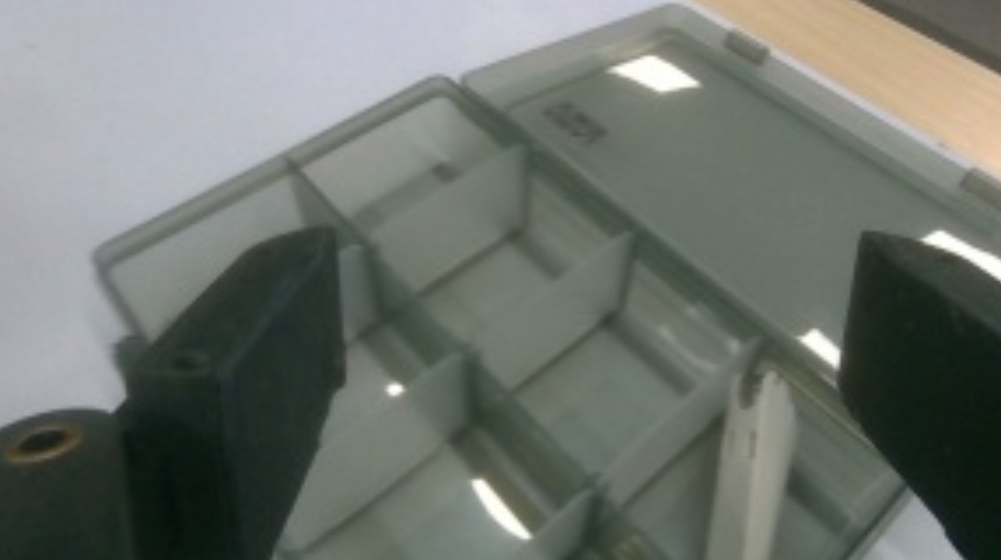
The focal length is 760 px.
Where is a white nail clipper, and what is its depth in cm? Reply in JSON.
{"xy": [757, 435], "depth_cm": 19.7}
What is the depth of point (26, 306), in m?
0.255
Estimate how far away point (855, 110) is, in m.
0.311
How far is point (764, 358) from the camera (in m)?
0.209
